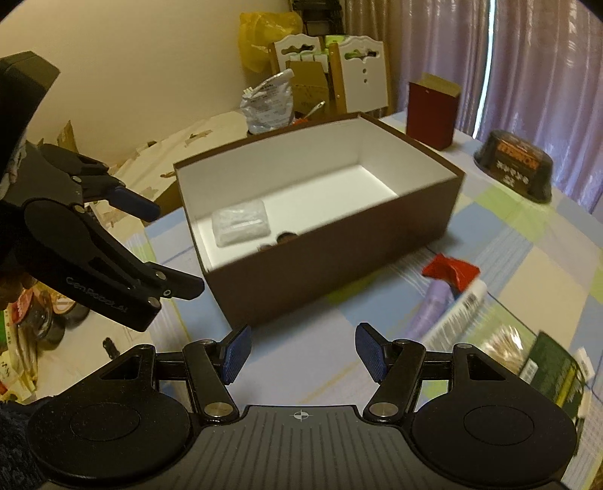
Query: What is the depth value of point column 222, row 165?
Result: 41.5 cm
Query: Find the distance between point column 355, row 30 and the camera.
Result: 149.7 cm
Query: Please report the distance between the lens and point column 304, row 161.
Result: 48.4 cm
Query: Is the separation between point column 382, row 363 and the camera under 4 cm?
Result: No
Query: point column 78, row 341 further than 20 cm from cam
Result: Yes
